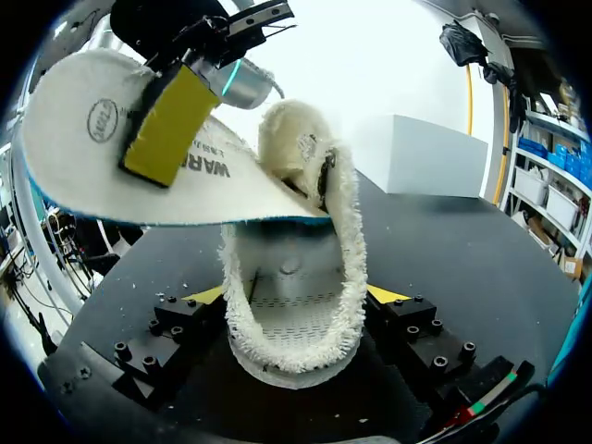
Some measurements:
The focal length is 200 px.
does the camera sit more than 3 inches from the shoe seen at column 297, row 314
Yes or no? yes
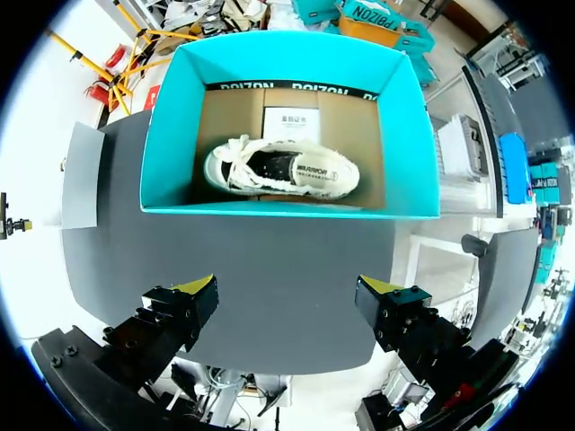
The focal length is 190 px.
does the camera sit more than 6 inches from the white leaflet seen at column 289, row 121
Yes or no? yes
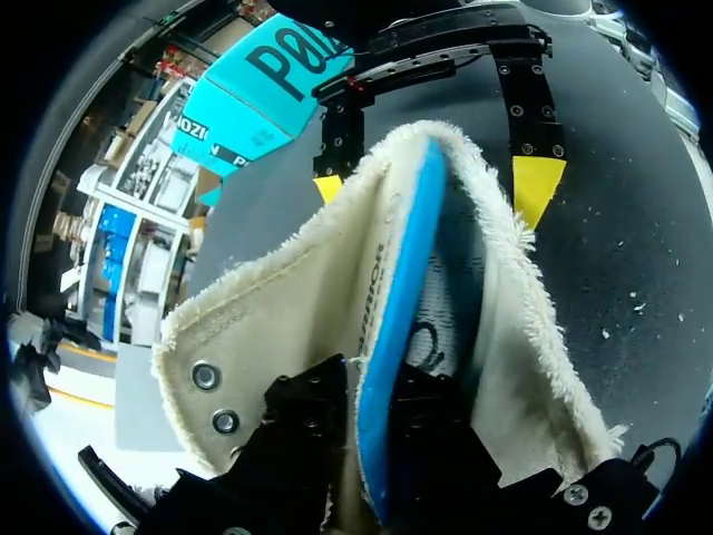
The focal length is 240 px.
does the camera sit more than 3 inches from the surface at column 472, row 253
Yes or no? yes
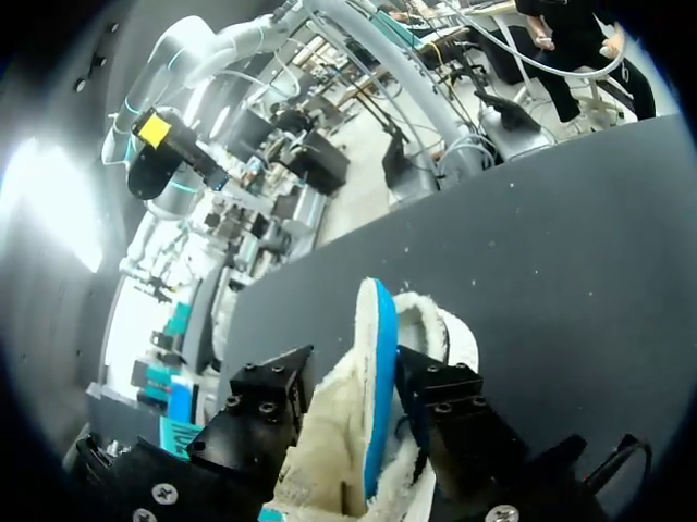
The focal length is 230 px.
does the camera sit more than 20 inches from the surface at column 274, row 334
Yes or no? no
